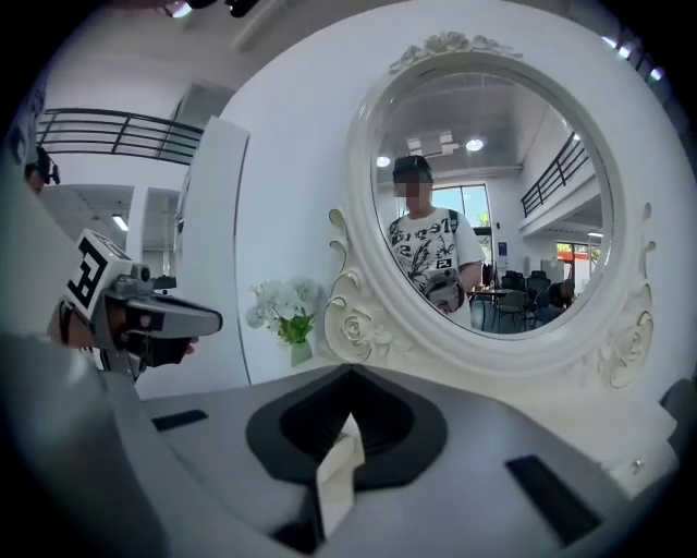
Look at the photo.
Of the spot at pixel x=325, y=243 and the spot at pixel x=265, y=183, the one farther from the camera is the spot at pixel x=265, y=183.
The 3D distance between the spot at pixel x=251, y=143 and the spot at pixel x=265, y=183 comes to 40.2 cm.
The depth offset of the spot at pixel x=240, y=276 relative to the spot at pixel x=382, y=192 is 41.8 cm.
A straight line from the spot at pixel x=325, y=243 to the spot at pixel x=376, y=340 would be 25.6 cm long.
By my estimate, the spot at pixel x=380, y=288 is 26.2 cm from the camera.
Between the spot at pixel x=251, y=143 and the spot at pixel x=376, y=340, the lens is nearest to the spot at pixel x=376, y=340.
